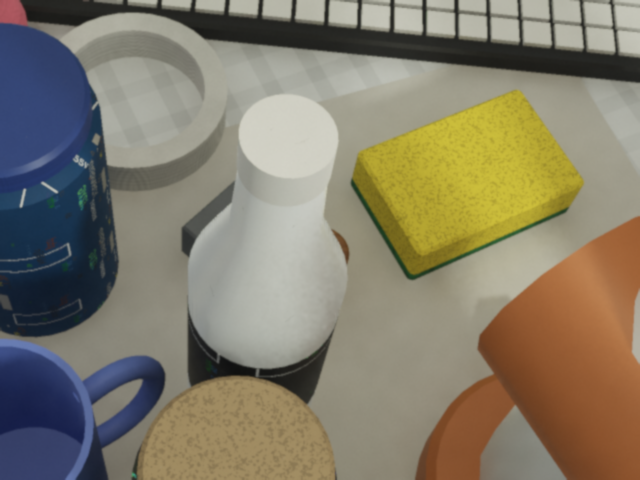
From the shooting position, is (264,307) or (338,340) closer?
(264,307)

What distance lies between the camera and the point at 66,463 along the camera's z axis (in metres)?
0.501

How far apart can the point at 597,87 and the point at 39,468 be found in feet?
1.244

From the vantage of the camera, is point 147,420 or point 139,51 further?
point 139,51

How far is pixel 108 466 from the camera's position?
507 millimetres

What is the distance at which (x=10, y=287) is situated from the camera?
476 millimetres

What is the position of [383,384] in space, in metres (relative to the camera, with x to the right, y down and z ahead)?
(0.032, 0.072, 0.541)

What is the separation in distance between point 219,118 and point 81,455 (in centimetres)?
22.6

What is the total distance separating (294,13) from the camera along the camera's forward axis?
2.053 feet

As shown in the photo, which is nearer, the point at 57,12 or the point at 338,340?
the point at 338,340

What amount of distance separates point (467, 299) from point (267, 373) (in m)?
0.178

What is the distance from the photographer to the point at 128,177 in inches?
22.18

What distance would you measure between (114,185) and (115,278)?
0.056 meters

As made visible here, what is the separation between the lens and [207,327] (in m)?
0.404

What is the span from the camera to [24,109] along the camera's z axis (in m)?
0.415

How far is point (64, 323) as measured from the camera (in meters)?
0.521

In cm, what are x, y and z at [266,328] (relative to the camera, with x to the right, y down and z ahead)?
(-1.9, 3.2, 38.9)

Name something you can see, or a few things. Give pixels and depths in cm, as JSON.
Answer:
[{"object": "sponge", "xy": [464, 183], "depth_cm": 56.3}]
